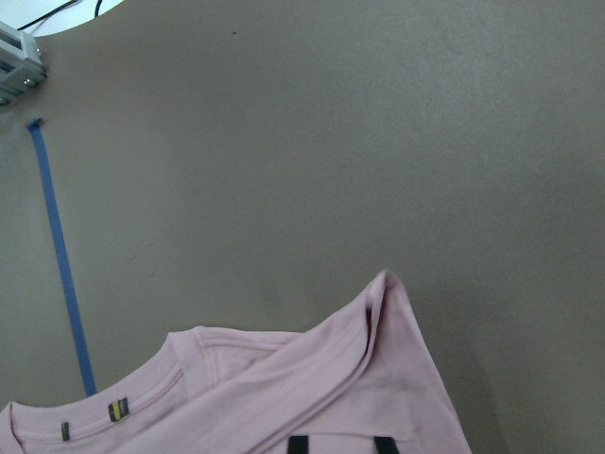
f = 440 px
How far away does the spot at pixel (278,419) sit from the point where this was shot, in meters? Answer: 0.260
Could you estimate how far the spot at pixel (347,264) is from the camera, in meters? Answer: 0.258
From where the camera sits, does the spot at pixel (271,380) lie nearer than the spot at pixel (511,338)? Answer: no
